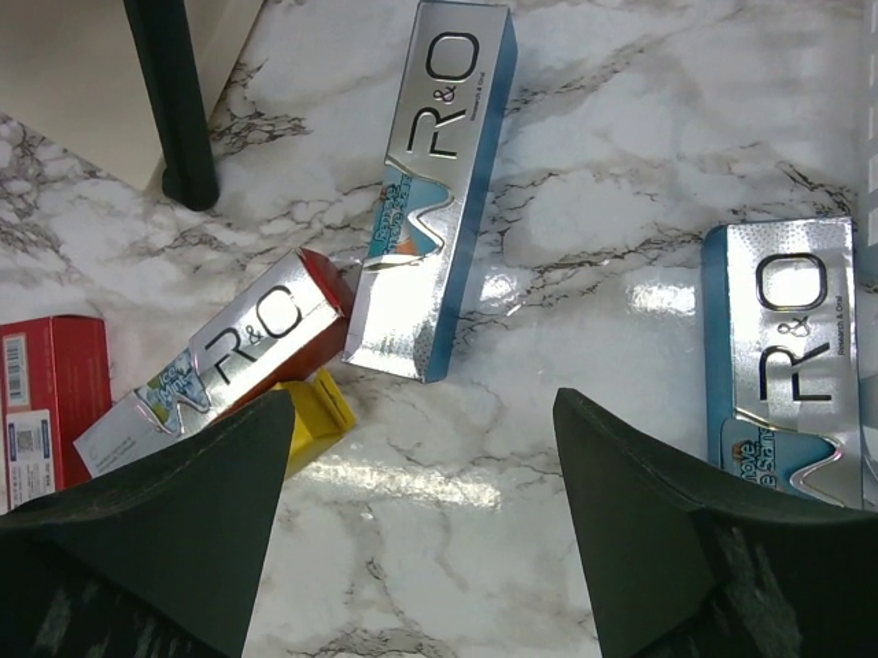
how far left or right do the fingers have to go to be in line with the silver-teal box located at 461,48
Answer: 17 mm to the right
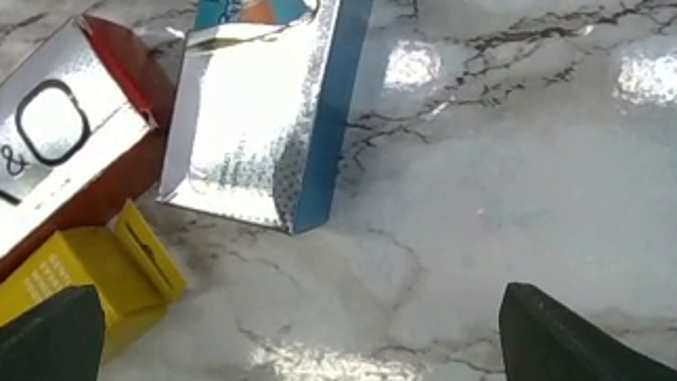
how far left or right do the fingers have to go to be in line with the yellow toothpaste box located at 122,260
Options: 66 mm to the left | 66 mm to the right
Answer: 66 mm to the left
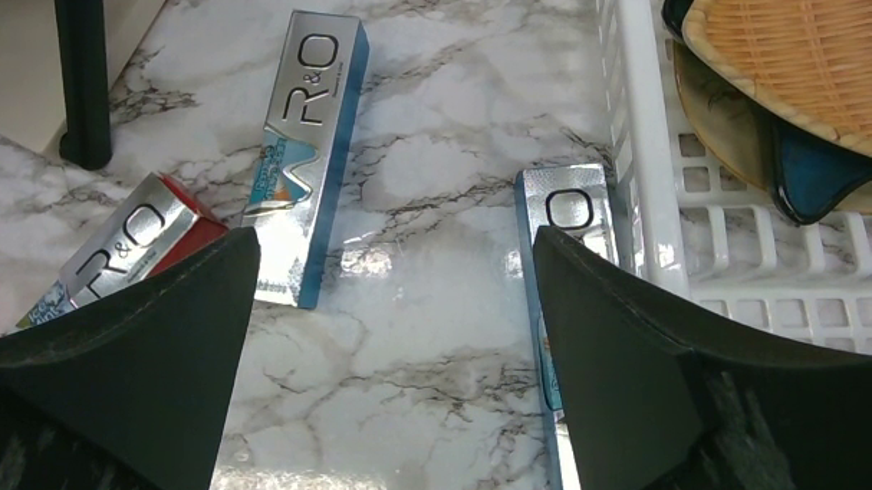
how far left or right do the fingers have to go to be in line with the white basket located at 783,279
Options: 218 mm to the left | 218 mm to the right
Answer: 218 mm to the right
